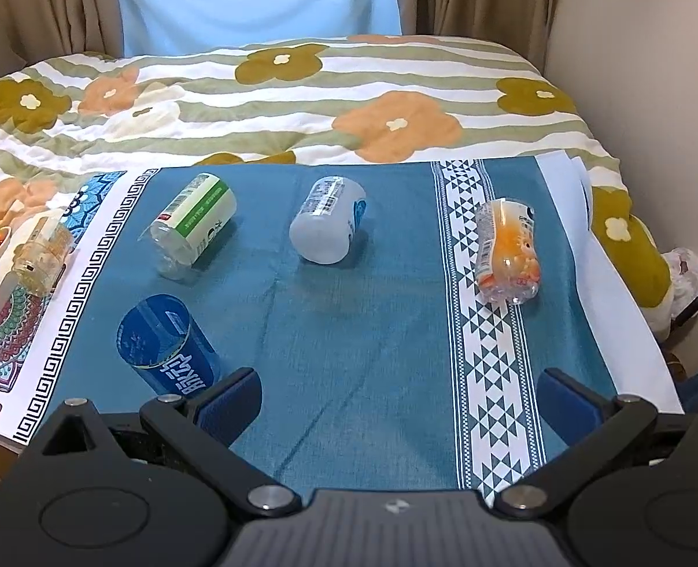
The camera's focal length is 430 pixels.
Note to self: check how much farther pixel (370, 89) is from the camera than pixel (446, 384). Reply in plain English.
Measured from the camera, pixel (370, 89) sits behind pixel (446, 384) by 0.683 metres.

Note to self: check how much farther pixel (608, 39) is from the camera than pixel (624, 230). Reply in plain English.
Measured from the camera, pixel (608, 39) sits behind pixel (624, 230) by 0.322 metres.

Note to self: check how much farther pixel (404, 433) is from the camera than pixel (178, 482). Reply in plain English.
Measured from the camera, pixel (404, 433) sits behind pixel (178, 482) by 0.272 metres.

Could you tell me how far apart pixel (624, 230) and pixel (608, 39) really are? Reply in plain English.
Pixel (608, 39) lies at a distance from pixel (624, 230) of about 0.743 metres.

the depth at pixel (99, 92)? Reply in plain English.
The camera depth at pixel (99, 92) is 1.182 metres.

